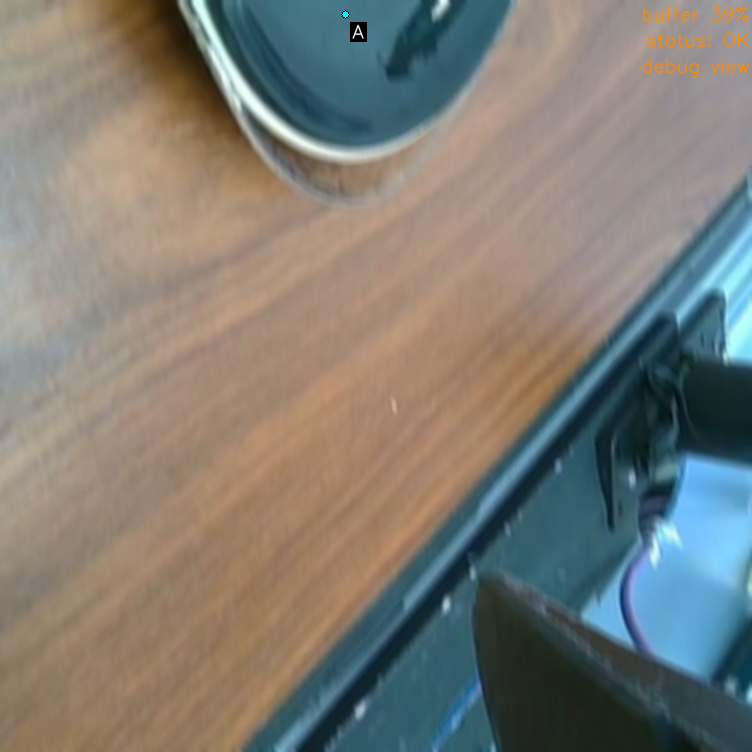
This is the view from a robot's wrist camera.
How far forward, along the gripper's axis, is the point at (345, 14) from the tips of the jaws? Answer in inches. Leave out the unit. 6.0
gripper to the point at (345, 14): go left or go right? right
